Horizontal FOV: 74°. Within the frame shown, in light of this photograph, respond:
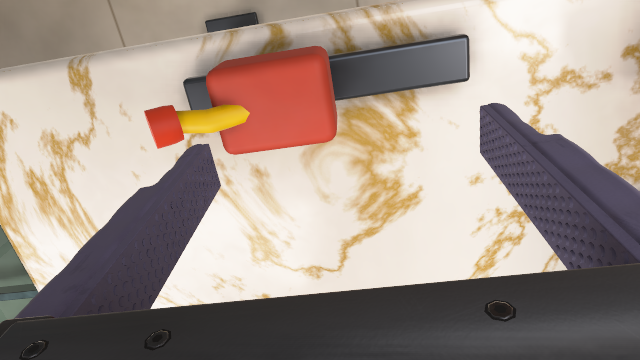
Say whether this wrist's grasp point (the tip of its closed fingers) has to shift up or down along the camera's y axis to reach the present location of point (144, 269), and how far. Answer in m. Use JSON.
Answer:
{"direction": "down", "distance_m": 0.044}

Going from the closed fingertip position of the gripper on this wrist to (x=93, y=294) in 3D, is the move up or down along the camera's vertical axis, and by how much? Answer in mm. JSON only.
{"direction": "down", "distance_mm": 46}

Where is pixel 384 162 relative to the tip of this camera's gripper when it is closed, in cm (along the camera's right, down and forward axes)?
(4.6, 0.0, 16.8)

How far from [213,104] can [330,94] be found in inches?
3.03

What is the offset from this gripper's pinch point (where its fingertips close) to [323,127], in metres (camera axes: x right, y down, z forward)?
(-0.009, -0.019, 0.074)

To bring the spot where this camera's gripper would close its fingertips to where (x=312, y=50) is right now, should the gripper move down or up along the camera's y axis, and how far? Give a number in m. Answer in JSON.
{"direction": "up", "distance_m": 0.068}

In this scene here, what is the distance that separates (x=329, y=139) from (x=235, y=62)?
8.1cm

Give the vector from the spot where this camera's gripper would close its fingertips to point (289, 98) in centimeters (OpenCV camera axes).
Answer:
(-3.1, -3.7, 6.6)

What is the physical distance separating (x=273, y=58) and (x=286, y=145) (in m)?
0.057

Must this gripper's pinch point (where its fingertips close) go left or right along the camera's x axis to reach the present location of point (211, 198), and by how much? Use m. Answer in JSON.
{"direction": "left", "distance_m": 0.063}

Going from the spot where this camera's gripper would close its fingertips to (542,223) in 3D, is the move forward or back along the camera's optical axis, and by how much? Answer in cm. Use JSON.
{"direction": "back", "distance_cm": 6.9}

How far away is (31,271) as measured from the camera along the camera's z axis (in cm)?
45.0

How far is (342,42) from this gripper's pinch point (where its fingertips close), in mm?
155

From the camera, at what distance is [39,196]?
40.9cm

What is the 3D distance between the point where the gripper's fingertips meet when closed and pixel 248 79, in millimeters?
97

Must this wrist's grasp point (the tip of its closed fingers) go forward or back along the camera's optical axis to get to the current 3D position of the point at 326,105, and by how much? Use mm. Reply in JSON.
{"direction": "forward", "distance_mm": 68}

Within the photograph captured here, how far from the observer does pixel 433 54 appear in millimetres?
314

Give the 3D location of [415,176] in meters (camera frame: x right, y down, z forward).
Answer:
(0.085, -0.003, 0.380)

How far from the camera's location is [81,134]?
0.378m

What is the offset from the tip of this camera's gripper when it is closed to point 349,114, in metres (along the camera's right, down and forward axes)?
(0.014, -0.039, 0.151)
